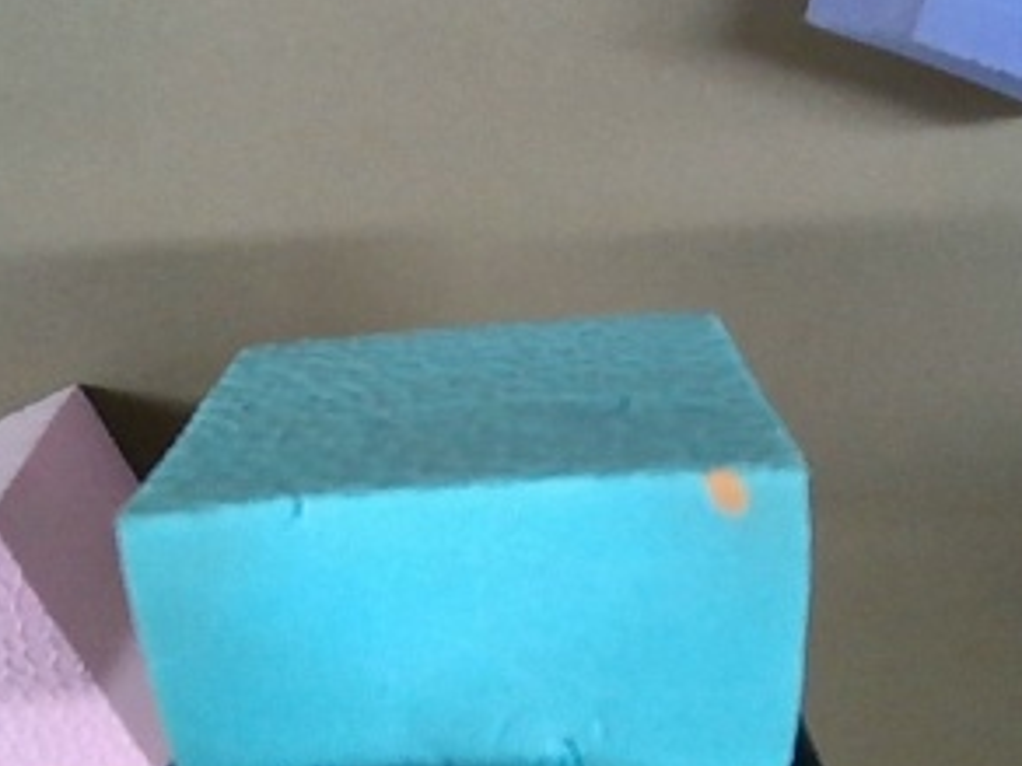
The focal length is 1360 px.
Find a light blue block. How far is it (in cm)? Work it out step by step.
Location: (470, 585)
Edges: (170, 729), (799, 692)
Apparent size = √((799 - 170)² + (729 - 692)²) = 630 px
True size ≈ 5.5 cm
Distance = focal length · true size / apparent size = 1360 · 5.5 / 630 = 11.9 cm
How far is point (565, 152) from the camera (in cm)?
27.3
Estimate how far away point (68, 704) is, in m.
0.223
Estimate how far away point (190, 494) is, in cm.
11.5
